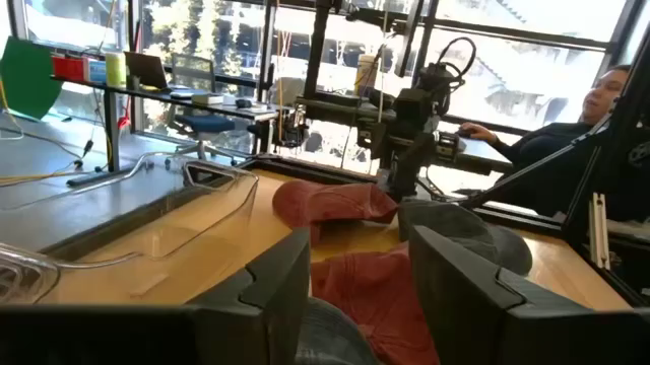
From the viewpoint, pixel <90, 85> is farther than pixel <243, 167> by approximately 145.2 cm.
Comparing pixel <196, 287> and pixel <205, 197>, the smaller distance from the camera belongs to pixel <196, 287>.
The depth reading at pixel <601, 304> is 47.2 cm.
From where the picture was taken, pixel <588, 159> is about 64.7 cm away.
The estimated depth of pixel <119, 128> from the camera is 289.0 cm.
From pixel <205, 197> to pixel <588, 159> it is 75.1 cm.
